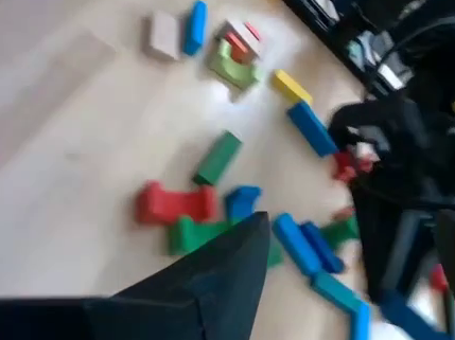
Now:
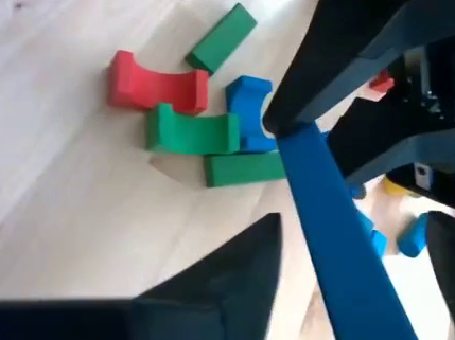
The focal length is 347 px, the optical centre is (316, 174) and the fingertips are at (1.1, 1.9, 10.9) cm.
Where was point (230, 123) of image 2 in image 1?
[232, 226]
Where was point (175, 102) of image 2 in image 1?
[190, 213]
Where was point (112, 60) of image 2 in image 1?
[142, 188]
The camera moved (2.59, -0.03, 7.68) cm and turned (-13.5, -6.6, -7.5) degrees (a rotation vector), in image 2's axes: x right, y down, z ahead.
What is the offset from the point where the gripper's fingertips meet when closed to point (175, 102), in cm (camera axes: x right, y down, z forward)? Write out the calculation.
Same point in image 1: (190, 213)
Lens distortion: small
Corrected for the turn = (190, 213) rotated by (13.5, 6.6, 7.5) degrees = (234, 117)
Parallax in x = 234 - 175 = 59 px
Pixels from centre = 234 - 316 = -82 px
Depth = (focal length × move right - pixels from centre × move ahead) / parallax = (347 × 2.59 - (-82) × 7.68) / 59 = (898.73 - (-629.76)) / 59 = 1528.49 / 59 = 25.9 cm
Right of the camera = (x - centre x) × depth / focal length = (175 - 316) × 25.9 / 347 = -10.5 cm
Down from the camera = (y - centre y) × depth / focal length = (102 - 174) × 25.9 / 347 = -5.4 cm
From the fingertips = (right, down, depth) - fingertips = (-10.5, -5.4, 25.9) - (1.1, 1.9, 10.9) = (-11.6, -7.3, 15.0) cm
Between the fingers? no
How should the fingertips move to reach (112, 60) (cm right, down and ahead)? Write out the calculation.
Same point in image 1: (142, 188)
Lens distortion: small
Corrected for the turn = (142, 188) rotated by (13.5, 6.6, 7.5) degrees = (191, 87)
Parallax in x = 191 - 112 = 79 px
Pixels from centre = 191 - 316 = -125 px
Depth = (focal length × move right - pixels from centre × move ahead) / parallax = (347 × 2.59 - (-125) × 7.68) / 79 = (898.73 - (-960)) / 79 = 1858.73 / 79 = 23.5 cm
Right of the camera = (x - centre x) × depth / focal length = (112 - 316) × 23.5 / 347 = -13.8 cm
Down from the camera = (y - centre y) × depth / focal length = (60 - 174) × 23.5 / 347 = -7.7 cm
From the fingertips = (right, down, depth) - fingertips = (-13.8, -7.7, 23.5) - (1.1, 1.9, 10.9) = (-14.9, -9.6, 12.6) cm
Between the fingers? no
